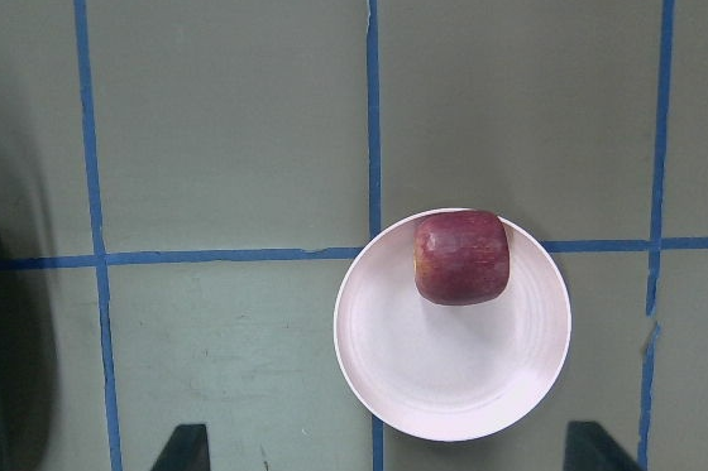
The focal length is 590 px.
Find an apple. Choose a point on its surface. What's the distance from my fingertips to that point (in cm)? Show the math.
Where the fingertips would meet: pixel (385, 438), depth ~ 15.9 cm
Apple: pixel (460, 246), depth ~ 43.5 cm
Forward = object depth - fingertip depth = 43.5 - 15.9 = 27.6 cm
Right of the fingertips ~ 7.5 cm
Down from the fingertips ~ -7.4 cm
Straight-line distance = sqrt(forward**2 + right**2 + down**2) = sqrt(27.6**2 + 7.5**2 + (-7.4)**2) = 29.5 cm
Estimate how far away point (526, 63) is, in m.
0.487
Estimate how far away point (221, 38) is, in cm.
48.7
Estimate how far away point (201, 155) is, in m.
0.500
